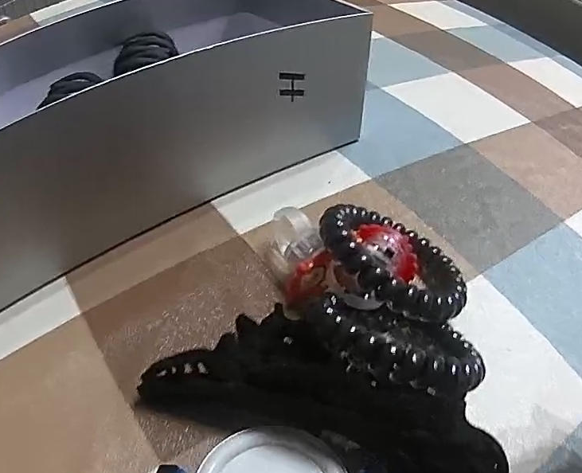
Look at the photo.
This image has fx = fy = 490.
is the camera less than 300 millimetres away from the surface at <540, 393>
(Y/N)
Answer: Y
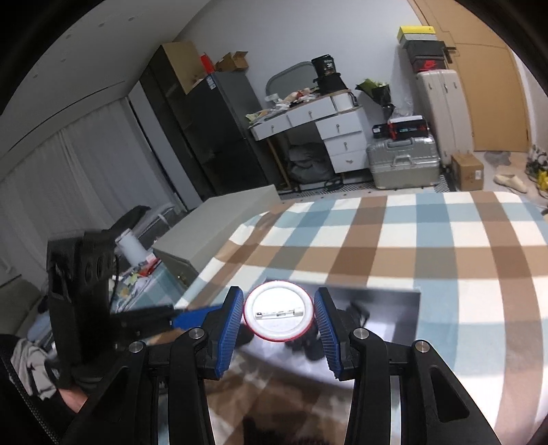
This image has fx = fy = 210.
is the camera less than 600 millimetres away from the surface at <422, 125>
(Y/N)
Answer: N
